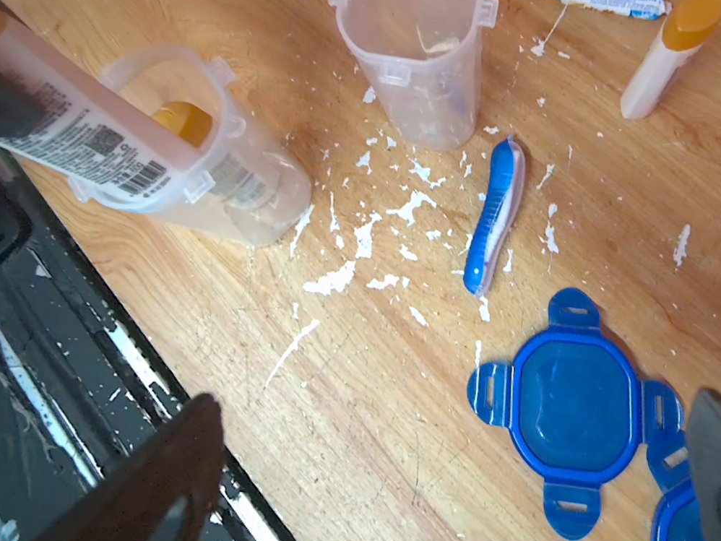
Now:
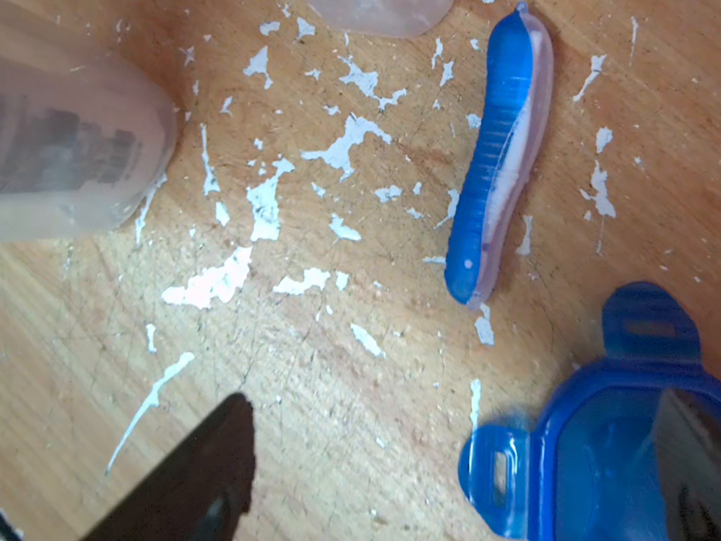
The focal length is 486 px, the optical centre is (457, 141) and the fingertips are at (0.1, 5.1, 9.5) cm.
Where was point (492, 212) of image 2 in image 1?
[490, 246]
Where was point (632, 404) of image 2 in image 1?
[564, 351]
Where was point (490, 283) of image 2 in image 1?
[488, 286]
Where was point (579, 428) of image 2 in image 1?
[534, 362]
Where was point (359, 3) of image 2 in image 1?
[421, 131]
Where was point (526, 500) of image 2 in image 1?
[504, 403]
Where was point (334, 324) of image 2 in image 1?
[400, 306]
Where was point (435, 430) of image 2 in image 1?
[454, 368]
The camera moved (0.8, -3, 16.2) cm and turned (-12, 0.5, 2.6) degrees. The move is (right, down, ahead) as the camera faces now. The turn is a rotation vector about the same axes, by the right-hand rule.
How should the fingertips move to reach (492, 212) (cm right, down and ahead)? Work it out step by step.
Match in image 1: (490, 246)
Lens distortion: small, but non-square pixels can throw off triangulation
Depth by eye ≈ 17.7 cm
Right of the camera ≈ 1.3 cm
Down from the camera ≈ 2.4 cm
Offset = (right, down, depth) - fingertips = (1.3, 2.4, 17.7) - (0.1, 5.1, 9.5) = (1.2, -2.7, 8.2) cm
Between the fingers? no
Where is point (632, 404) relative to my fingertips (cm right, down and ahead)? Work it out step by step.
Match in image 1: (564, 351)
Lens distortion: small
Corrected for the turn = (564, 351) rotated by (12, -0.5, -2.6) degrees = (560, 234)
Parallax in y = 234 - 404 = -170 px
Pixels from centre = 234 - 141 = 93 px
Depth = (focal length * move down - pixels from centre * move ahead) / parallax = (486 * (-3) - 93 * 16.2) / (-170) = (-1458 - 1506.6) / (-170) = -2964.6 / (-170) = 17.4 cm
Right of the camera ≈ 6.3 cm
Down from the camera ≈ 8.8 cm
Offset = (right, down, depth) - fingertips = (6.3, 8.8, 17.4) - (0.1, 5.1, 9.5) = (6.2, 3.7, 7.9) cm
Between the fingers? no
